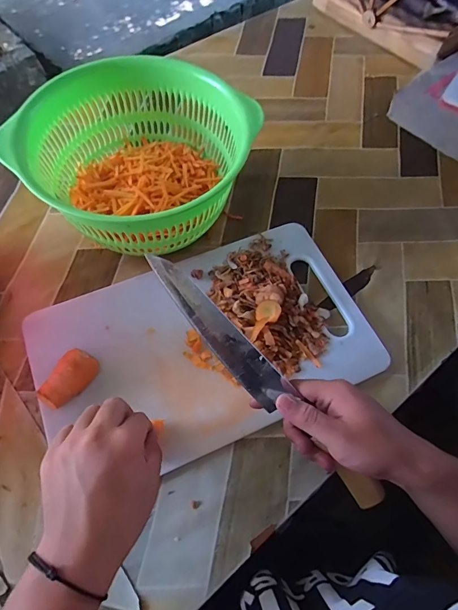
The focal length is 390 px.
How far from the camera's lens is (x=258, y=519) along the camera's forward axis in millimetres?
331

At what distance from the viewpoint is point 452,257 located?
460 millimetres

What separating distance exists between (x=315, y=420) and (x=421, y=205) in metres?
0.355

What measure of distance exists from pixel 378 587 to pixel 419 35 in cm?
71.3

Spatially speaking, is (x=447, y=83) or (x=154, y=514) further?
(x=447, y=83)

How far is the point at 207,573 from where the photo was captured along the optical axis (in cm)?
31.1

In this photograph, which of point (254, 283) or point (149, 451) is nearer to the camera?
point (149, 451)

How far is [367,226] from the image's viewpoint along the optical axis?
48.2cm

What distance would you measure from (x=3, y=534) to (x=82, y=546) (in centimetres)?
13.9

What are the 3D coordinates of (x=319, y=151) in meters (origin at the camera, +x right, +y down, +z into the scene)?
(0.126, -0.215, 0.540)

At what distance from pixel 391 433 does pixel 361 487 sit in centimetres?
7.8

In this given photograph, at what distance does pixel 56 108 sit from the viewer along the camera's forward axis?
401mm

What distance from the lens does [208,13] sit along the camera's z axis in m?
2.257

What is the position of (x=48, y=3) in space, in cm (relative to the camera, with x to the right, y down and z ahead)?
(-101.9, -170.1, 218.7)

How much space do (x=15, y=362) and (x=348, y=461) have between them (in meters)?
0.322

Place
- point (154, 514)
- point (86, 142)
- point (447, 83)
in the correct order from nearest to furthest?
point (154, 514) → point (86, 142) → point (447, 83)

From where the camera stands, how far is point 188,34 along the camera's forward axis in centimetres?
226.3

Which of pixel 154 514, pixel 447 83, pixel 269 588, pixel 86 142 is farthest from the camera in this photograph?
pixel 447 83

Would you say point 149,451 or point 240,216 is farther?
point 240,216

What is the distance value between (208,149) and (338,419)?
1.112 feet

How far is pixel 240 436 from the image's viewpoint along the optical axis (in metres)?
0.359

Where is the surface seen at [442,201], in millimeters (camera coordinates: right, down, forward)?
(280, -135, 508)

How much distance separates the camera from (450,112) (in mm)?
536
